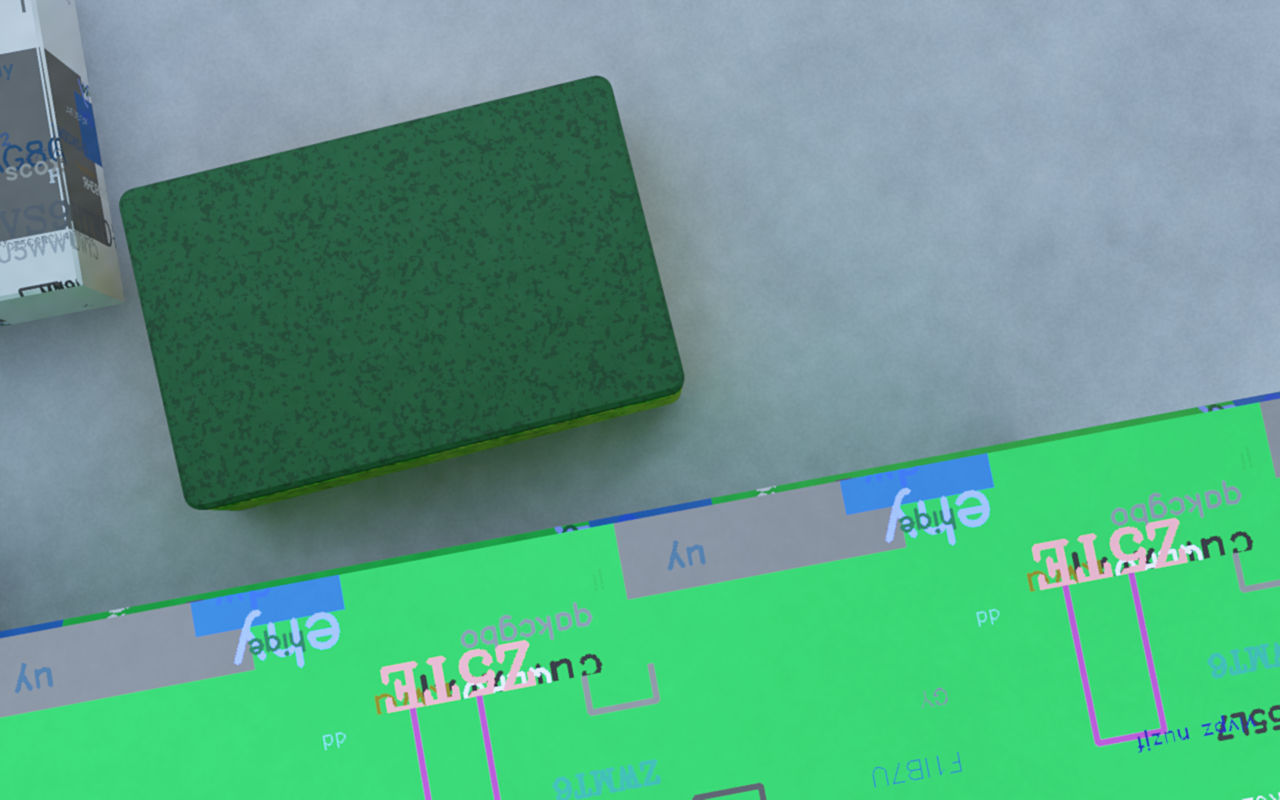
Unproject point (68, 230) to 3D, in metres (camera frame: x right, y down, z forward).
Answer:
(-0.117, -0.035, 0.314)

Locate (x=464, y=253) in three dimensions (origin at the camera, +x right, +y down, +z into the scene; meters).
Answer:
(-0.035, -0.030, 0.309)

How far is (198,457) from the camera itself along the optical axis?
12.04 inches

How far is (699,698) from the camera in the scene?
0.562 feet

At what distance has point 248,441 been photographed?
0.31m

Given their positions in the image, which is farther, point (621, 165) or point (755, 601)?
point (621, 165)

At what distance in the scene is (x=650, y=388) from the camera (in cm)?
30.6

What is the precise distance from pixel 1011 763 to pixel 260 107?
0.785ft

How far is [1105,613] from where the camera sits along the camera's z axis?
172mm

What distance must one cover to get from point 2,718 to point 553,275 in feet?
0.52

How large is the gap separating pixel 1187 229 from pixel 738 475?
114 millimetres

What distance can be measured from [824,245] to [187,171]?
0.14m

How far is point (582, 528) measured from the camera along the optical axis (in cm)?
17.3

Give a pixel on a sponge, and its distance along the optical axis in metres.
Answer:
(401, 296), 0.308 metres

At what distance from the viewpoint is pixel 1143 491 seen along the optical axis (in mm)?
173

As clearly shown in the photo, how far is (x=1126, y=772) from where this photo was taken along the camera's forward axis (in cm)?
17.0

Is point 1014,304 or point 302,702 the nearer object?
point 302,702

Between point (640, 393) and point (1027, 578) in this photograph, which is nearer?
point (1027, 578)
